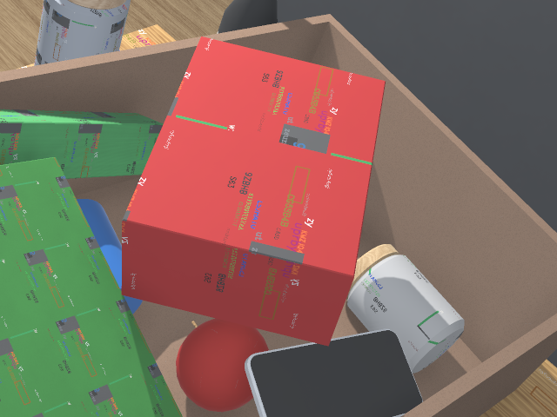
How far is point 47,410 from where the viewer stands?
0.522m

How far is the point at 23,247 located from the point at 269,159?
0.186 metres

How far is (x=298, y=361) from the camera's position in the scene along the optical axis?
65.5 cm

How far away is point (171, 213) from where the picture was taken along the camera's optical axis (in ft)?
1.798

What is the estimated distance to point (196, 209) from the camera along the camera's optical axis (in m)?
0.553

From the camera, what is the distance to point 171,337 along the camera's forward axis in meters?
0.723

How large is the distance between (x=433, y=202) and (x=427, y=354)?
0.517ft

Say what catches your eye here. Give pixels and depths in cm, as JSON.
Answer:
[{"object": "jar", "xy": [403, 306], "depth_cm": 74.8}, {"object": "phone", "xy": [335, 378], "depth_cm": 66.5}]

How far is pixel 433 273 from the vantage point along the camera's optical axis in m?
0.840

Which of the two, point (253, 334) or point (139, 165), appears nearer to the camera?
point (253, 334)

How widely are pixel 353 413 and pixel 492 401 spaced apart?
16.5cm

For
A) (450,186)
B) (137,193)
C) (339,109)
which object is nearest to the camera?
(137,193)

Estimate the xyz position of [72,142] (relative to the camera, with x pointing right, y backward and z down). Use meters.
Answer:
(-0.167, -0.659, -0.053)

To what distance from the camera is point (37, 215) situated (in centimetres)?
59.1

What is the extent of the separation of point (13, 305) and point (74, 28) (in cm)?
35.8

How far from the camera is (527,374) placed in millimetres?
776

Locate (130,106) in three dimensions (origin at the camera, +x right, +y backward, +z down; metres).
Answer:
(-0.137, -0.751, -0.095)

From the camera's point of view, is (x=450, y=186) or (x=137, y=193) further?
(x=450, y=186)
